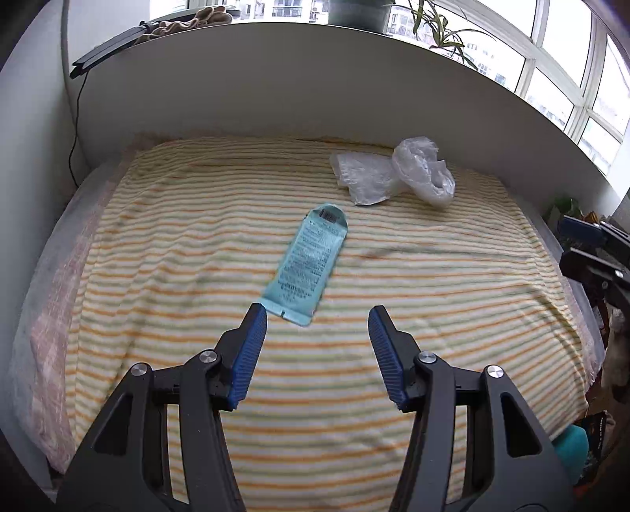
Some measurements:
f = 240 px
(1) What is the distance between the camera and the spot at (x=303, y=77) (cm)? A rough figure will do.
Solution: Looks like 25 centimeters.
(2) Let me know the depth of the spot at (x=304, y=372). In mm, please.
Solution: Roughly 130 millimeters.
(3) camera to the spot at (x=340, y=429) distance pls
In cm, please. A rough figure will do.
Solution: About 11 centimeters.
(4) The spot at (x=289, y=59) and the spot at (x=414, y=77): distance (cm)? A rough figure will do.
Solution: About 16 centimeters.
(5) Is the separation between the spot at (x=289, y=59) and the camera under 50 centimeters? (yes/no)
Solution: yes
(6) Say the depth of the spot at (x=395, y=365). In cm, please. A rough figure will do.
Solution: Roughly 7 centimeters from the viewpoint.
